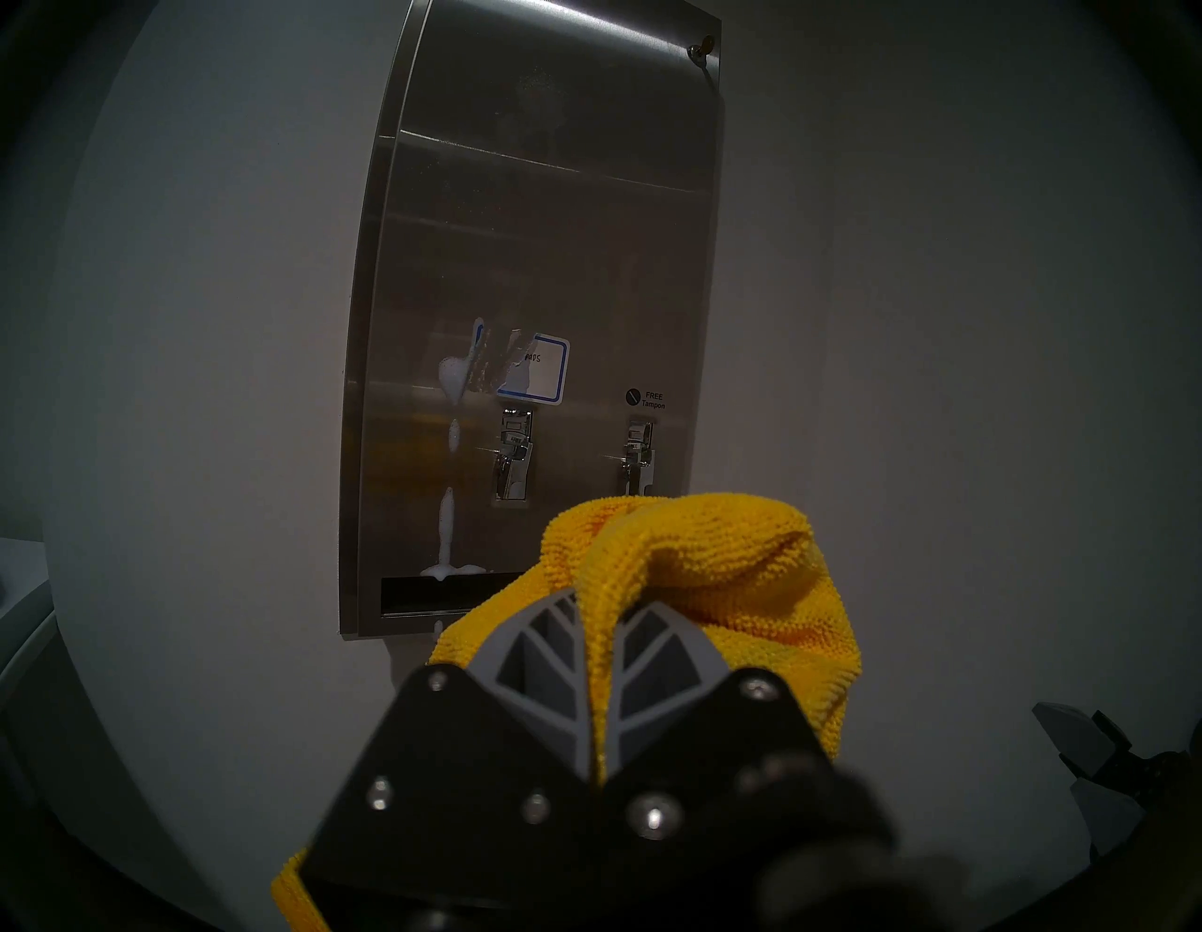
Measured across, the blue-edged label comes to 51 mm.
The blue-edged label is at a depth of 400 mm.
